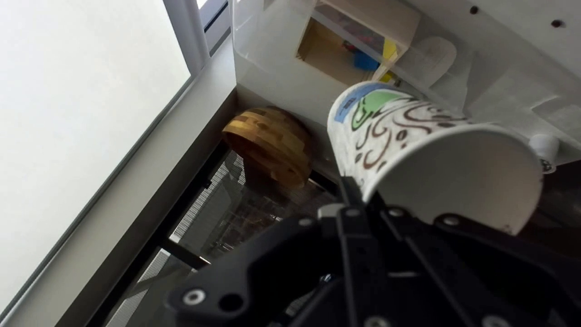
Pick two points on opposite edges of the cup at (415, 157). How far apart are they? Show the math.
True size ≈ 12.3 cm
Endpoints: (327, 125), (536, 203)
Apparent size = √((536 − 327)² + (203 − 125)²) = 223 px
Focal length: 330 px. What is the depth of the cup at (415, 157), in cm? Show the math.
Depth = focal length × true size ÷ apparent size = 330 × 12.3 ÷ 223 = 18.2 cm
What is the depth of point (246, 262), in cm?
9.8
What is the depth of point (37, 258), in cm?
77.2
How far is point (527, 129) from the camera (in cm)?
49.7
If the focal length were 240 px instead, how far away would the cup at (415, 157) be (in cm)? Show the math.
Depth = focal length × true size ÷ apparent size = 240 × 12.3 ÷ 223 = 13.2 cm
